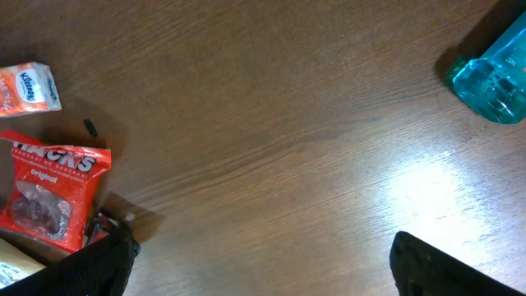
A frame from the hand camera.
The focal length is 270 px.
<question>Is this statement false or true: the small orange tissue pack at 29,86 is not to the left of the teal bottle at 493,78?</question>
<answer>false</answer>
<question>Which piece, left or right, would the teal bottle at 493,78 land in if the picture were sliced top to bottom at a point between the teal bottle at 493,78 and the small orange tissue pack at 29,86?</question>
<answer>right</answer>
